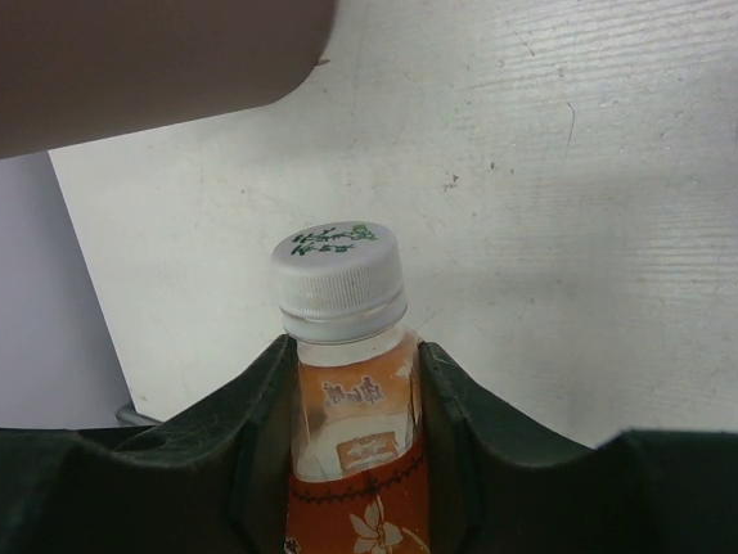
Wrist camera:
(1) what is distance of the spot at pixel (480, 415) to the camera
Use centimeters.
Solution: approx. 8.7cm
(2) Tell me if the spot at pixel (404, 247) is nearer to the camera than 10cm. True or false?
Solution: false
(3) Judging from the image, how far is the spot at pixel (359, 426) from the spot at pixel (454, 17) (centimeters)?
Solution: approx. 23.3cm
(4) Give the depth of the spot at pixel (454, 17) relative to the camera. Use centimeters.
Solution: approx. 26.5cm
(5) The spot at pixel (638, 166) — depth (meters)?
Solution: approx. 0.240m
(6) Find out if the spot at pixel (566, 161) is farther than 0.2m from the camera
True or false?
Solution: true
